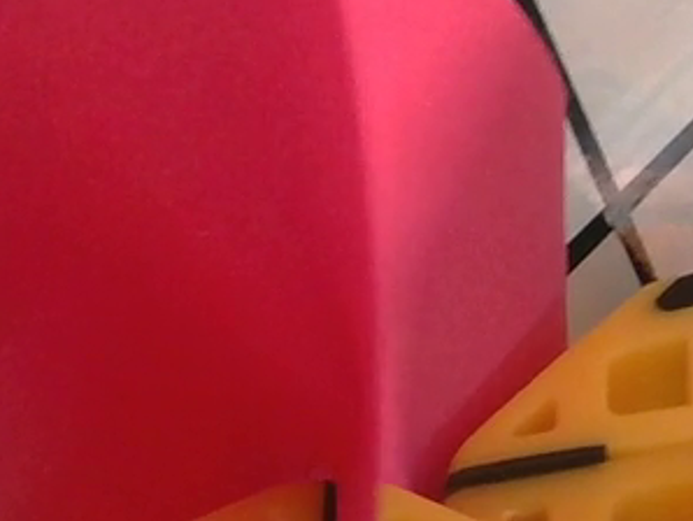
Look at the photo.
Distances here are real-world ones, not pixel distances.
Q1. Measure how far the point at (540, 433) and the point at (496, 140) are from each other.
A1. 3.9 centimeters

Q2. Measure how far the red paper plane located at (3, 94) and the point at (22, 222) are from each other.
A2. 1.2 centimeters

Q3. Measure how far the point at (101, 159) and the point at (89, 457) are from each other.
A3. 3.0 centimeters

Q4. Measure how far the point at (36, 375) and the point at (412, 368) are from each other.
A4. 4.8 centimeters

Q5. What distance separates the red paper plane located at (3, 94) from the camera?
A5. 8.6 centimeters

